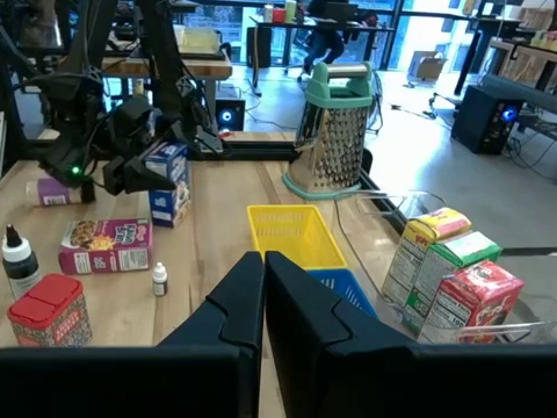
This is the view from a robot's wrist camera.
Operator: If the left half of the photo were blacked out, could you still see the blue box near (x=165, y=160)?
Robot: no
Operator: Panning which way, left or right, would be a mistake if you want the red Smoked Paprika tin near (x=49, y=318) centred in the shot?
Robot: right
